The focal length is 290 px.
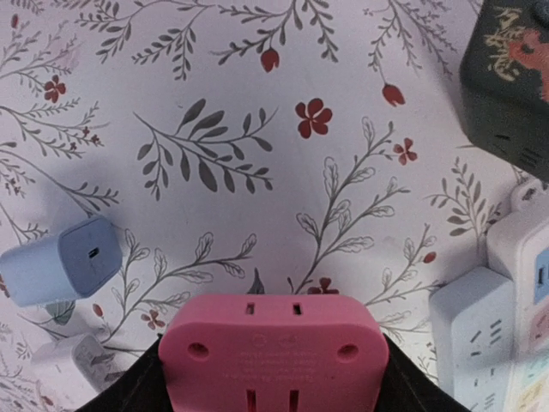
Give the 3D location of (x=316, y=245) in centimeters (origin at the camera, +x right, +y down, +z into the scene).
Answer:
(2.0, 1.9, 12.9)

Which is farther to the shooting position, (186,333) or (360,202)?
(360,202)

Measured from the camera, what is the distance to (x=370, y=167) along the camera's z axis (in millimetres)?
124

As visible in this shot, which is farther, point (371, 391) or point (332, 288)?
point (332, 288)

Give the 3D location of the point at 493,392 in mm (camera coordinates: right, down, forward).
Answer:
(144, 124, 124)

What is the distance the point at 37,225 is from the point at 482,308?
23.2cm

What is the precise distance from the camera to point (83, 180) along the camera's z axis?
12.0cm

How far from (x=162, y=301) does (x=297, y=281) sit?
6.7cm

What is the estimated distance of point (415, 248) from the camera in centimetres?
13.2

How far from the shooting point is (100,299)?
0.429ft

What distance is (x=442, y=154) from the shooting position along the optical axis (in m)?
0.124

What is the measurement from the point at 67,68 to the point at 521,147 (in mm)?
205

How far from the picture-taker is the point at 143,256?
127 millimetres

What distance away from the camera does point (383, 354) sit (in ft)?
0.232

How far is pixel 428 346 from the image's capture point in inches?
5.67

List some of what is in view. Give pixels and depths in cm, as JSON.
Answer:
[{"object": "light blue charger", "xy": [60, 261], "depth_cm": 8.2}, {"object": "plug", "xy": [270, 342], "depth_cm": 6.9}]

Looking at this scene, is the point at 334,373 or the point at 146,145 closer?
the point at 334,373

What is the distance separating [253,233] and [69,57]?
0.413 feet
